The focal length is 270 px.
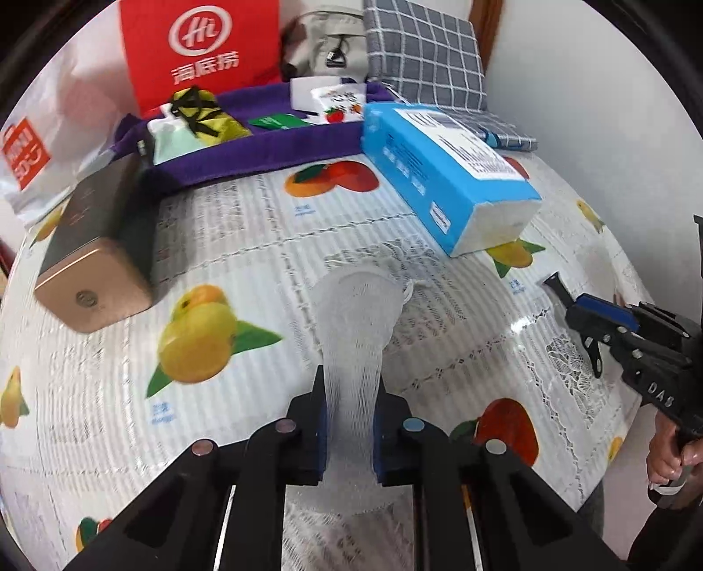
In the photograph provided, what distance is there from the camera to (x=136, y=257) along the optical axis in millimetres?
131

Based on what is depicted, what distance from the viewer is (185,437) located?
111mm

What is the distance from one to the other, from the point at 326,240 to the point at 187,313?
0.344 feet

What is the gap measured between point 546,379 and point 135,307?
0.280 m

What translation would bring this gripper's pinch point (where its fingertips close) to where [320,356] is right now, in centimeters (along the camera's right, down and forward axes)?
(-1.4, -0.8, 1.1)

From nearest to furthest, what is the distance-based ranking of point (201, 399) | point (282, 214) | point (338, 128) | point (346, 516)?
point (346, 516)
point (201, 399)
point (282, 214)
point (338, 128)

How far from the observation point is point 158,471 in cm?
9.7

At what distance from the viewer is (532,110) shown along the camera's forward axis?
38.4cm

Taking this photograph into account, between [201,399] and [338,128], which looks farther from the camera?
[338,128]

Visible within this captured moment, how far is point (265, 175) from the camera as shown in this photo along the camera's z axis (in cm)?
21.8

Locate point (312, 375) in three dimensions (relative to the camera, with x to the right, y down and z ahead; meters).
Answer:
(-0.018, 0.036, 0.136)

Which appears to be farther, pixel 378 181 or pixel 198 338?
pixel 378 181

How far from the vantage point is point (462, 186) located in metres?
0.143

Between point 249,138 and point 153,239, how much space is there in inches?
4.63

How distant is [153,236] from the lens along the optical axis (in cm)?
17.1

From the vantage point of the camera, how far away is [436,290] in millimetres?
169

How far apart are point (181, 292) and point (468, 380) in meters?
0.187

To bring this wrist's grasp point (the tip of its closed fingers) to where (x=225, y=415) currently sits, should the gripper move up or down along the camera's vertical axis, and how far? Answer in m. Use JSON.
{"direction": "down", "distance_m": 0.021}

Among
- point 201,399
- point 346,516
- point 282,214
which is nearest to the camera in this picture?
point 346,516

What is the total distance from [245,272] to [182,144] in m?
0.181

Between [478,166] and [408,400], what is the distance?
0.527ft

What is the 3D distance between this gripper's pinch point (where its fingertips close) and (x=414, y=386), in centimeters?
3.7

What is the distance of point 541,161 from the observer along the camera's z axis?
1.104ft

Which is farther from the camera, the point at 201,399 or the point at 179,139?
the point at 179,139

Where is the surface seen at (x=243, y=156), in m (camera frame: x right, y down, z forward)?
(-0.092, -0.131, 0.199)

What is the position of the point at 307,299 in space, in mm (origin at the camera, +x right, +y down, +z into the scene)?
(-23, -4, 159)

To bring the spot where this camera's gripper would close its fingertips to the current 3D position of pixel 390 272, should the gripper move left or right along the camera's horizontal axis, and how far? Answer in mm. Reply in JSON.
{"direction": "right", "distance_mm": 28}
